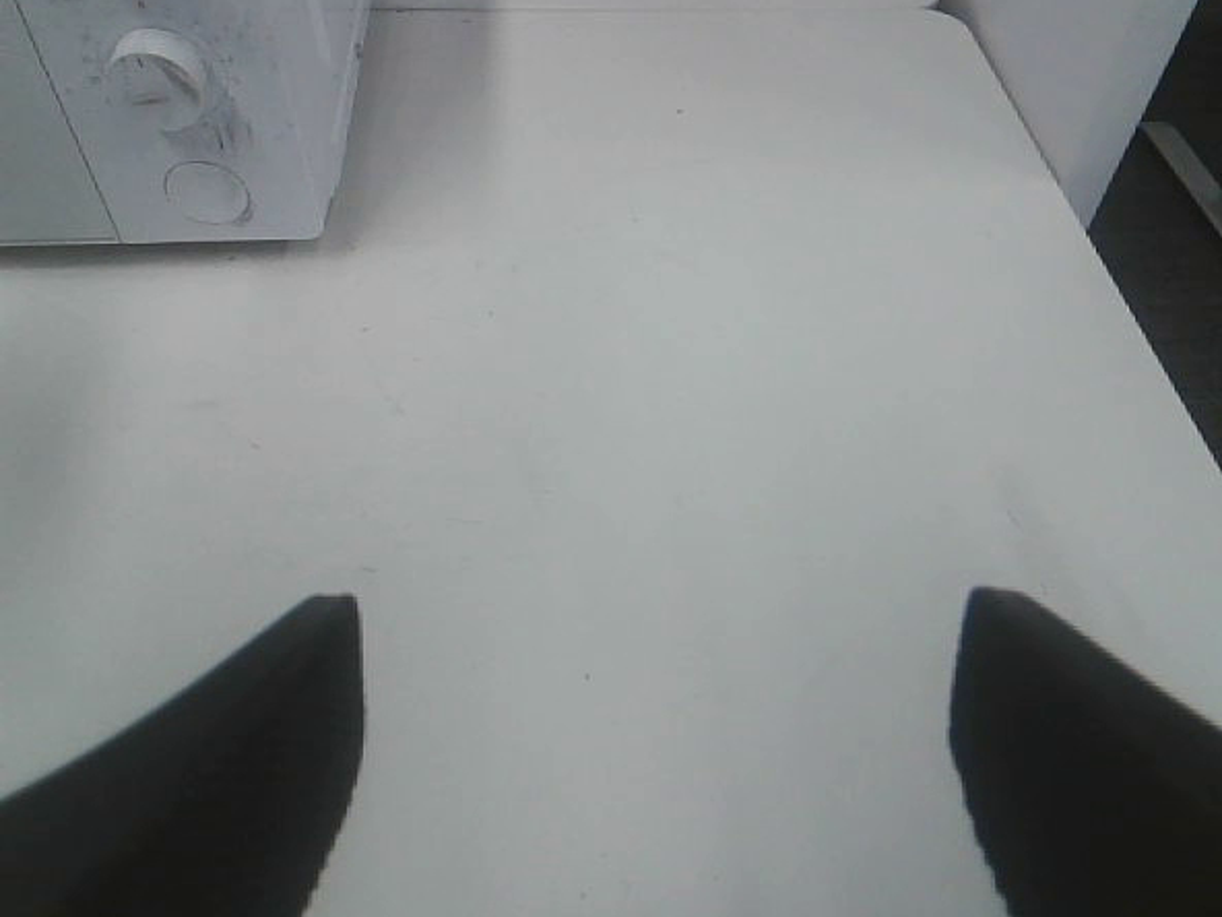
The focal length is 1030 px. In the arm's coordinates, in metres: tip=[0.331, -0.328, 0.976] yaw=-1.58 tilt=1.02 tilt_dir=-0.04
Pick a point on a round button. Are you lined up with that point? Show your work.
Round button: pixel (209, 191)
Where the gripper would land, going straight down: below the image
Error right in the image ≈ -0.185 m
Error up in the image ≈ 0.316 m
Image right, in the arm's axes = (cos(yaw), sin(yaw)) = (cos(-1.58), sin(-1.58)) = (-0.009, -1.000)
Image up, in the arm's axes = (-sin(yaw), cos(yaw)) = (1.000, -0.009)
Move = error right × image right + error up × image up = -0.185 × (-0.009, -1.000) + 0.316 × (1.000, -0.009) = (0.318, 0.182) m
Goal = tip + move = (0.331, -0.328) + (0.318, 0.182) = (0.649, -0.146) m
Distance to move = √(0.318² + 0.182²) = 0.366 m
Lined up (within 0.02 m)? 0.366 ≥ 0.02, so no
